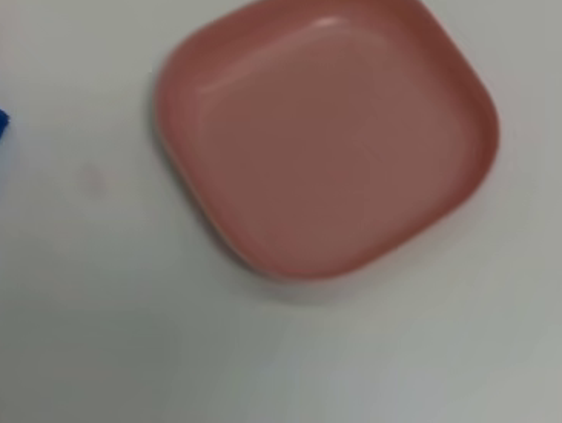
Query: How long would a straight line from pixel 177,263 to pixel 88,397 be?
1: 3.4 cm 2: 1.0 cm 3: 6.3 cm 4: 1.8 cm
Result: 3
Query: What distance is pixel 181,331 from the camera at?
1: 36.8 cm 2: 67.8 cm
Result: 1
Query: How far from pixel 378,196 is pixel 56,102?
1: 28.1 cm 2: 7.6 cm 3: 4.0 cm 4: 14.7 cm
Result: 4
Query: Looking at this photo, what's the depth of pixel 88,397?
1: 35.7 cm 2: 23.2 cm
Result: 1
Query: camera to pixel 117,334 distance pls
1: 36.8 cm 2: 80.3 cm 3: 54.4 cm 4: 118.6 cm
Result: 1
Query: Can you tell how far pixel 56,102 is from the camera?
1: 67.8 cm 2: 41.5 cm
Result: 2
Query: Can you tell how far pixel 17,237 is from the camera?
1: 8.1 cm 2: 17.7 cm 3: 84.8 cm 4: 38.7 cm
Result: 4
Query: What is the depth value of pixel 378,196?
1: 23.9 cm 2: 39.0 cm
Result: 2
